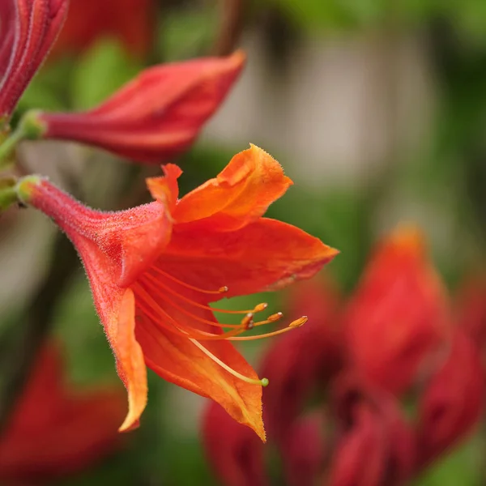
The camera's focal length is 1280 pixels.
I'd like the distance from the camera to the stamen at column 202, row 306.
roughly 200 millimetres

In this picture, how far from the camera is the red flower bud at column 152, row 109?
roughly 220 millimetres

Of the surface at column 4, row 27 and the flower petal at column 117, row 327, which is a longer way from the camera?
the surface at column 4, row 27

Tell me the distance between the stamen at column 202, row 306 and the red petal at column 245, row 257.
roughly 10 millimetres

